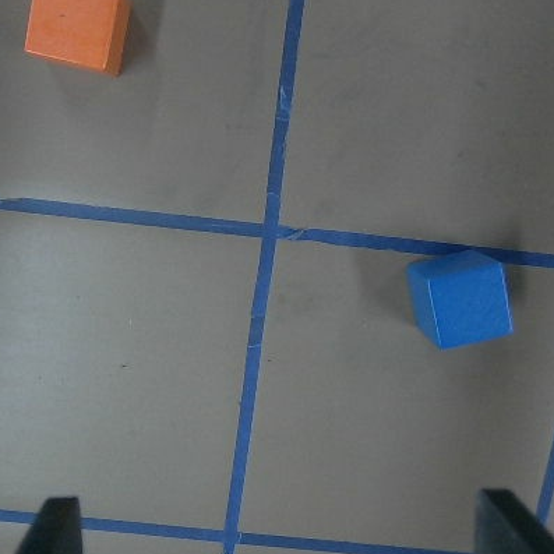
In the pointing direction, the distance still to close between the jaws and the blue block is twenty-six centimetres.
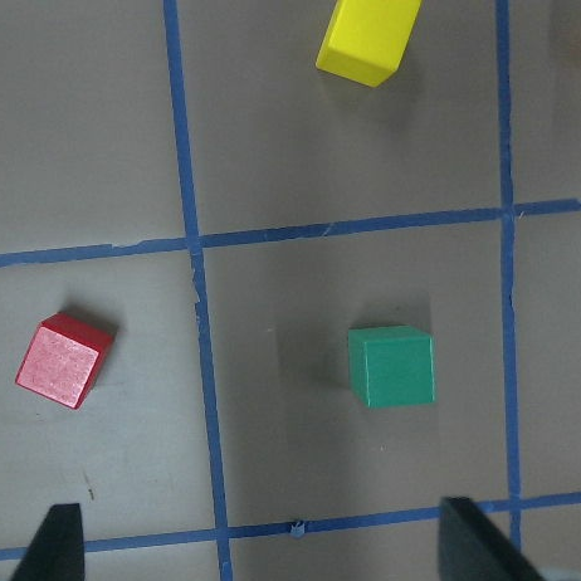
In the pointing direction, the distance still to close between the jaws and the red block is twenty-five centimetres.
